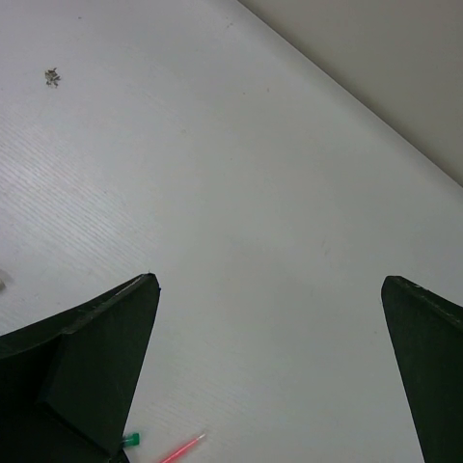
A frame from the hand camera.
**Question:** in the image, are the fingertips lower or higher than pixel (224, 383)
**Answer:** Higher.

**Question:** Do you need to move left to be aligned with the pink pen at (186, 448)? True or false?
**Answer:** True.

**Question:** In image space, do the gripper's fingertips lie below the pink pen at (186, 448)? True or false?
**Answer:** False.

